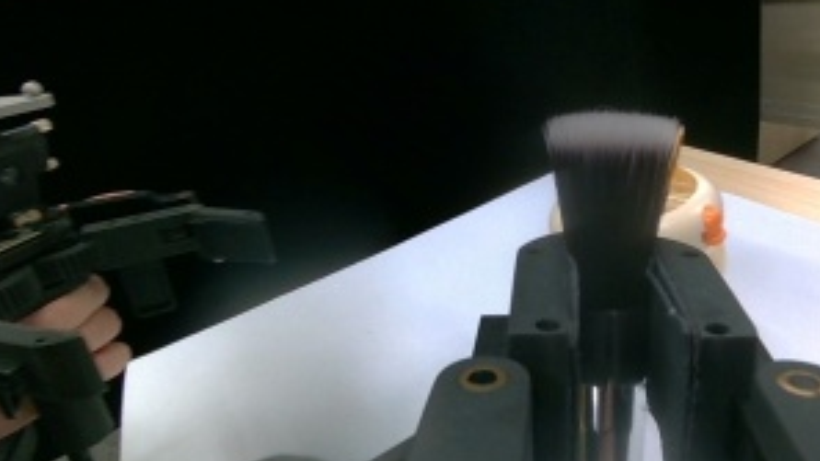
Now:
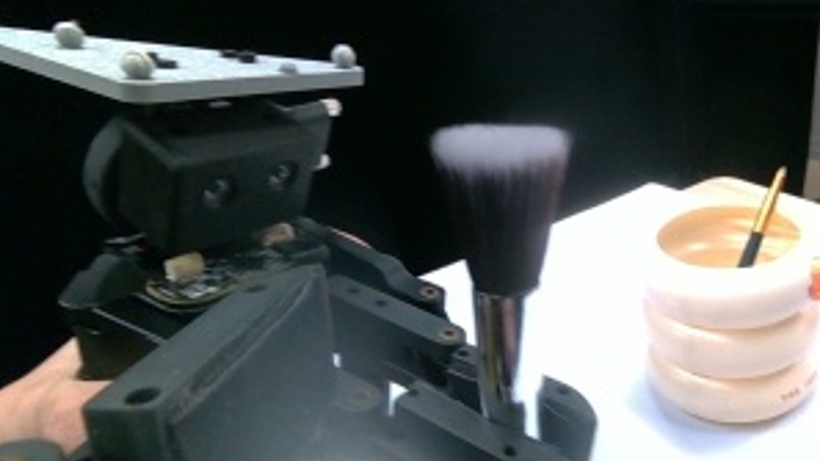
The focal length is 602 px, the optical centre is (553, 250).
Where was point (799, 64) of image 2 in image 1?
[745, 29]
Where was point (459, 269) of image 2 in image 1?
[406, 248]
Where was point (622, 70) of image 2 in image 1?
[570, 45]
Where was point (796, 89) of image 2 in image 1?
[744, 54]
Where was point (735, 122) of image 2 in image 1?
[686, 90]
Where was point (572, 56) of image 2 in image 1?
[518, 35]
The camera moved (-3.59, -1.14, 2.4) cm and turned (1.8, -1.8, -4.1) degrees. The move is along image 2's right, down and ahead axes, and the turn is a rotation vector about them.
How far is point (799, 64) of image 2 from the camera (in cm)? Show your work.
Match in image 1: (745, 29)
Lens distortion: small
Corrected for the turn = (745, 29) rotated by (-1.8, 1.8, 4.1) degrees = (779, 63)
Disparity in x = 779 − 799 = -20 px
Pixels from centre = 779 − 553 = 226 px
Depth = (focal length × move right − pixels from centre × move ahead) / disparity = (602 × (-3.59) − 226 × 2.4) / (-20) = (-2161.18 − 542.4) / (-20) = -2703.58 / (-20) = 135.2 cm
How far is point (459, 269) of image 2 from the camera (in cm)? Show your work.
Match in image 1: (406, 248)
Lens distortion: small
Corrected for the turn = (406, 248) rotated by (-1.8, 1.8, 4.1) degrees = (426, 257)
Disparity in x = 426 − 459 = -33 px
Pixels from centre = 426 − 553 = -127 px
Depth = (focal length × move right − pixels from centre × move ahead) / disparity = (602 × (-3.59) − (-127) × 2.4) / (-33) = (-2161.18 − (-304.8)) / (-33) = -1856.38 / (-33) = 56.3 cm
